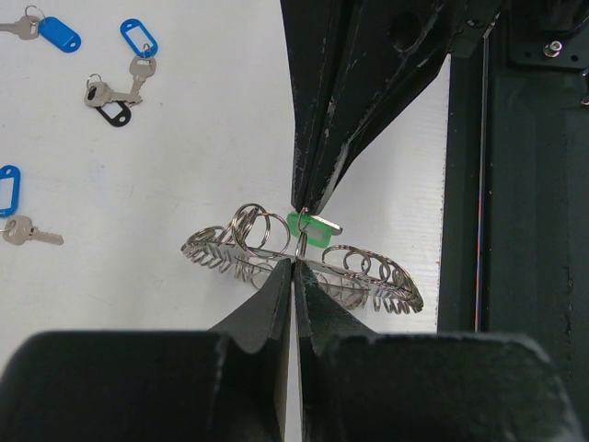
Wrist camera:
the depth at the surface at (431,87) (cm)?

Approximately 32.5 centimeters.

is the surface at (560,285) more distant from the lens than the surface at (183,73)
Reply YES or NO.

NO.

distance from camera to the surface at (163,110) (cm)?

Approximately 32.8 centimeters.

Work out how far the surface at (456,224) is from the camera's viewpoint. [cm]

Approximately 30.3 centimeters.

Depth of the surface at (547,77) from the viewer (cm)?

Approximately 31.9 centimeters.

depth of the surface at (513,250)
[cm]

Approximately 29.3 centimeters.

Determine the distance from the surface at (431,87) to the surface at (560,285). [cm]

Approximately 19.8 centimeters.

